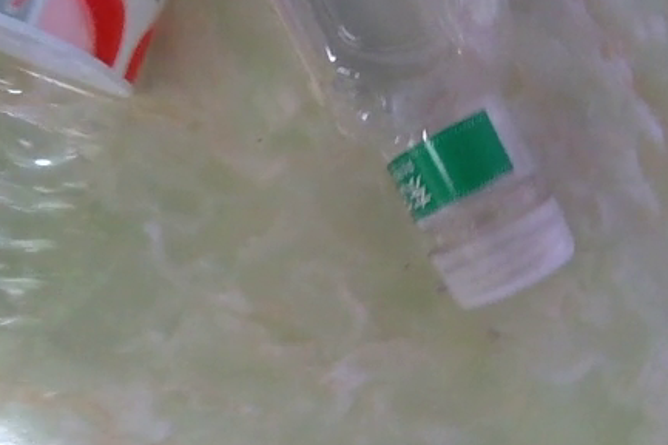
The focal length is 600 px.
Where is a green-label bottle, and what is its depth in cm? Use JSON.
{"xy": [406, 68], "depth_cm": 16.0}
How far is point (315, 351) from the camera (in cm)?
20.7
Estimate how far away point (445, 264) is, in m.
0.175
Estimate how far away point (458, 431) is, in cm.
21.2
